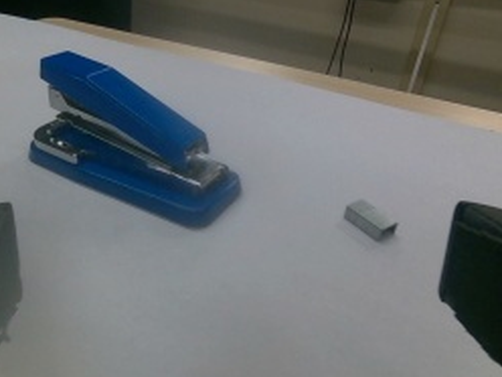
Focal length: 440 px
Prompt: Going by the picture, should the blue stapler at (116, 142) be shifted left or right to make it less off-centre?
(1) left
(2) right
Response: (2)

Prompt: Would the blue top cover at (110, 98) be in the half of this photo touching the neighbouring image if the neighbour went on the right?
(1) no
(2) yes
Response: (1)

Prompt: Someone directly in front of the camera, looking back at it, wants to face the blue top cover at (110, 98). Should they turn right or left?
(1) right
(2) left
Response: (1)

